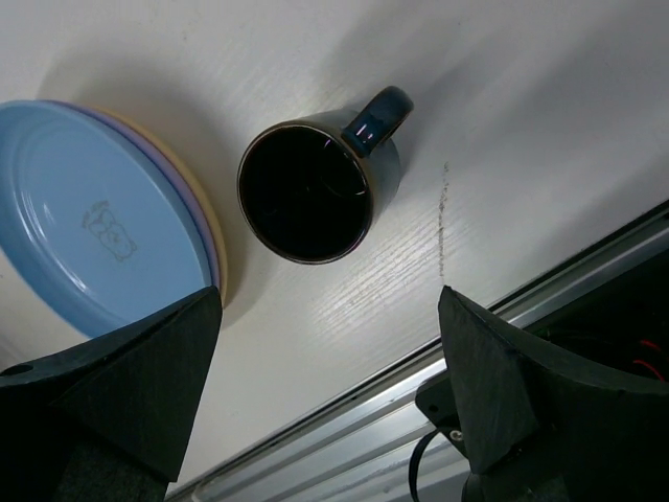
Question: So how far away from us is the surface at [646, 36] in this picture?
Answer: 18.4 cm

Question: camera to the surface at [551, 405] distance pls
Answer: 6.8 cm

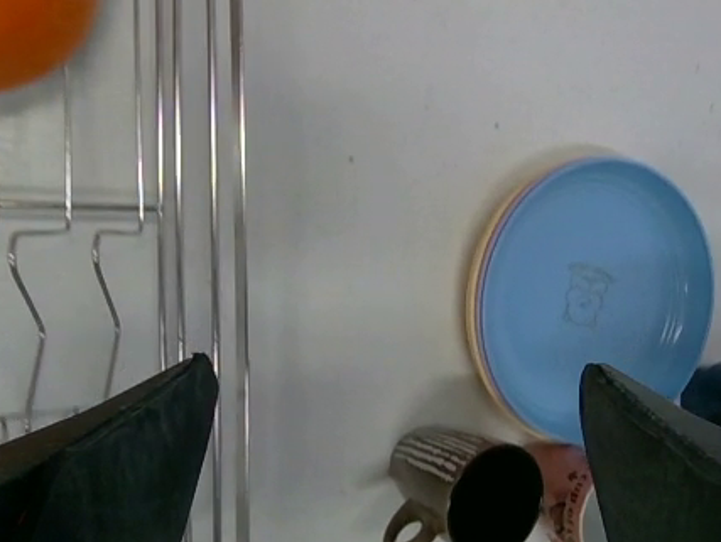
Question: So how far away from us is the surface at [395, 54] in this picture?
Answer: 41.3 cm

Question: camera to the surface at [571, 37] distance pls
Answer: 47.2 cm

